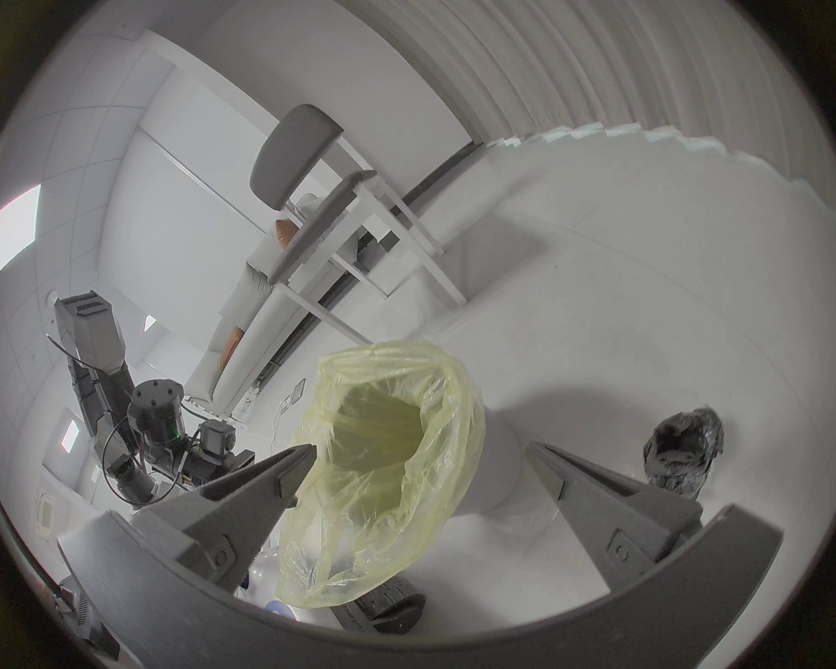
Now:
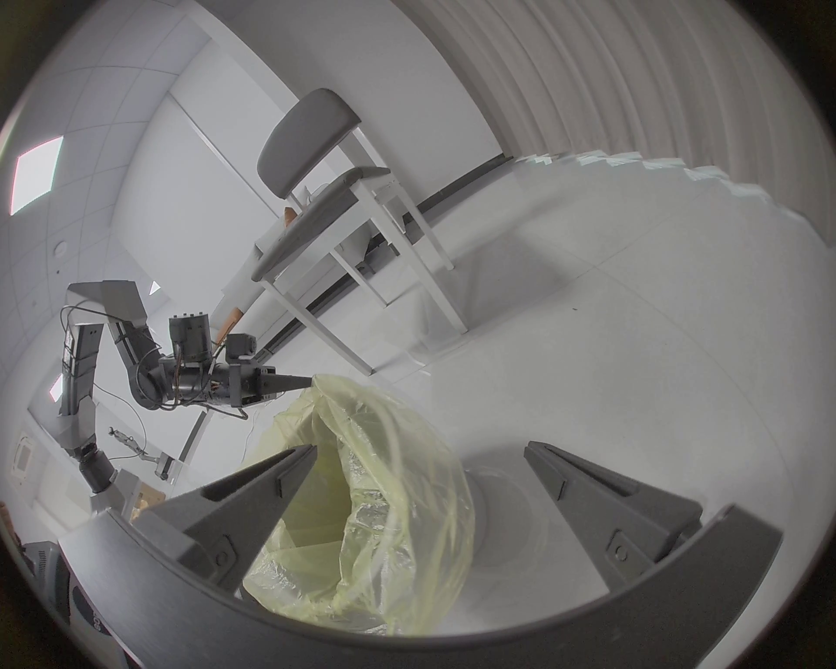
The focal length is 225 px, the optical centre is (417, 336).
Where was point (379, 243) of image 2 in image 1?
[366, 243]
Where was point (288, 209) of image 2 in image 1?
[279, 222]
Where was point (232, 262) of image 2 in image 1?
[226, 284]
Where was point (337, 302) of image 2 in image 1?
[336, 304]
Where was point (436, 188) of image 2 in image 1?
[415, 183]
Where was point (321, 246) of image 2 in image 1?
[330, 244]
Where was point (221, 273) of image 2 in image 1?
[216, 296]
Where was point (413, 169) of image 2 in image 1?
[390, 168]
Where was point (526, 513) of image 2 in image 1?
[546, 435]
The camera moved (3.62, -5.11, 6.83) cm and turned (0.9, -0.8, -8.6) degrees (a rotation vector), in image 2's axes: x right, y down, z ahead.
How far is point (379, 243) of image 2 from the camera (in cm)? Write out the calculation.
In image 1: (366, 243)
Lens distortion: small
Without the rotation = (366, 243) rotated by (-0.9, 0.8, 8.6) degrees = (384, 241)
Disparity in x = 384 − 379 = 5 px, too small to triangulate
Estimated depth ≈ 198.4 cm
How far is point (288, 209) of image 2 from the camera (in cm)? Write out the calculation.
In image 1: (279, 222)
Lens distortion: too large to triangulate
Estimated depth ≈ 102.5 cm
